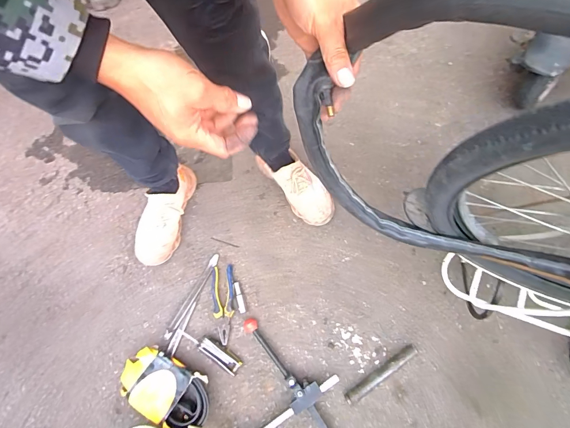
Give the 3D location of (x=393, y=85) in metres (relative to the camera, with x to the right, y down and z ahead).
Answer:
(0.359, -0.424, 1.085)

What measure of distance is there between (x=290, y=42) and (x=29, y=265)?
3.393 feet

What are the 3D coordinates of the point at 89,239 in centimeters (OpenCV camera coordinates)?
(-53.8, 7.1, 90.6)

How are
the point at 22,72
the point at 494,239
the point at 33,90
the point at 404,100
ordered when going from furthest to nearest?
the point at 404,100, the point at 494,239, the point at 33,90, the point at 22,72

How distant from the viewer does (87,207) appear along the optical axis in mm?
941

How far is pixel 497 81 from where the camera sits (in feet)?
3.576

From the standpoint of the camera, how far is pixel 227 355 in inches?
30.45

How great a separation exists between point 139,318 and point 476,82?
1262 mm

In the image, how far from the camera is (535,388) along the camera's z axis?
0.749 meters

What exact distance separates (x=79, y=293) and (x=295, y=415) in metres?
0.614

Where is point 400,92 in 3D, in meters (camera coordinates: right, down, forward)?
(0.378, -0.399, 1.078)

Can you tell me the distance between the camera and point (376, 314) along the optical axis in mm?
819

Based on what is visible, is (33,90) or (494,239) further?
(494,239)

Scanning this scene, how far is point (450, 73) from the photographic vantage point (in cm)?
110.3

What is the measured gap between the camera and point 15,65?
26.3cm

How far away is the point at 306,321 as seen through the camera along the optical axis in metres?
0.817

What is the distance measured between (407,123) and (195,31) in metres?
0.760

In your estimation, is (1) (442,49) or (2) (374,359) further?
(1) (442,49)

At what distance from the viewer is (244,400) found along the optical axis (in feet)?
2.467

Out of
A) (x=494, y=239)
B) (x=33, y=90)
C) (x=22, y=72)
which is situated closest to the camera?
(x=22, y=72)

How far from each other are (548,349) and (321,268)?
1.843ft

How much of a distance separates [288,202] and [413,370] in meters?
0.518

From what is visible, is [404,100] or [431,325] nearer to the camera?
[431,325]
